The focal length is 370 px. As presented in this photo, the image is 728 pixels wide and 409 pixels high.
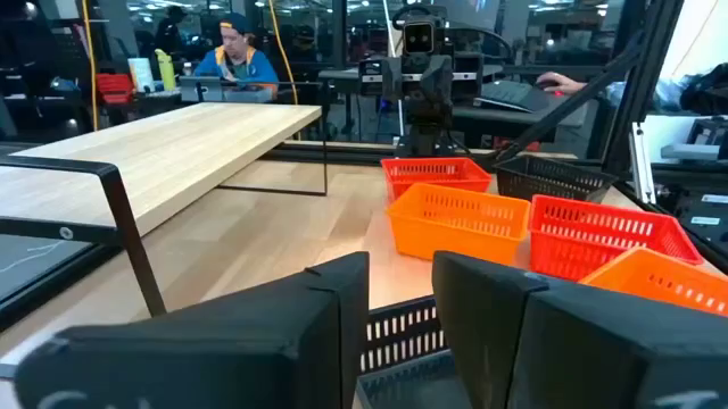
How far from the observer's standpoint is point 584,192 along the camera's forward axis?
1.766ft

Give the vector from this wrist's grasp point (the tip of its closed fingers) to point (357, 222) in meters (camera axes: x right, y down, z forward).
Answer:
(-0.024, 0.001, 0.429)

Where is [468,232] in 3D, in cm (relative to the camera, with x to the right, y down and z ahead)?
(11.1, 2.6, 40.5)

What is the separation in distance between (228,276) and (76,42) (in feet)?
7.994

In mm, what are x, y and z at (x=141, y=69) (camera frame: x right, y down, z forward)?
(-1182, -727, 1913)

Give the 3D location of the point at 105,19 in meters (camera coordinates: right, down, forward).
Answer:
(-1.663, -1.199, 2.314)

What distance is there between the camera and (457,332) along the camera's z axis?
3.41 inches

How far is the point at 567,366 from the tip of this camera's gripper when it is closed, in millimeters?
61

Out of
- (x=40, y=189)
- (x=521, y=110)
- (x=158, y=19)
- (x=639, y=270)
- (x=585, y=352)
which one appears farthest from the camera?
(x=158, y=19)

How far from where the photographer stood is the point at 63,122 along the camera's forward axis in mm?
2166

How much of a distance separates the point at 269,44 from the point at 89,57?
3.259 feet

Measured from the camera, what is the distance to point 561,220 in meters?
0.452

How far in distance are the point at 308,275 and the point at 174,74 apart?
2.240m

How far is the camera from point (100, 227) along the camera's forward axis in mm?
202

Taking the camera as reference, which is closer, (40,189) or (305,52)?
(40,189)

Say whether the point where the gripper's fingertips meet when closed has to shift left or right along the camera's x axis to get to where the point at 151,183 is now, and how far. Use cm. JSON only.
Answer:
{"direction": "left", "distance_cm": 16.4}

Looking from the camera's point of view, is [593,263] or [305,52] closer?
[593,263]

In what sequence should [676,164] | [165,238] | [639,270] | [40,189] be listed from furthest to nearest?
[676,164], [165,238], [639,270], [40,189]

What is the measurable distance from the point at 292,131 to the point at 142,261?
26.3 cm

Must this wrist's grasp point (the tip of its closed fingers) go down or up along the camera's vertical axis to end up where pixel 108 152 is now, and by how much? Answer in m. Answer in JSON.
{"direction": "up", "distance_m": 0.070}

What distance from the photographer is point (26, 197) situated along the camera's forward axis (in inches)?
9.05

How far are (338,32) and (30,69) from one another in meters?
2.057

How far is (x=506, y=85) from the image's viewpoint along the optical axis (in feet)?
3.634

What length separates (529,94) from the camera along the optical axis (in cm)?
103.9

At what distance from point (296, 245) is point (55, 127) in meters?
2.520

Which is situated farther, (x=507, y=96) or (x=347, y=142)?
(x=507, y=96)

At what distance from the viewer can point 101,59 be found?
2.055 meters
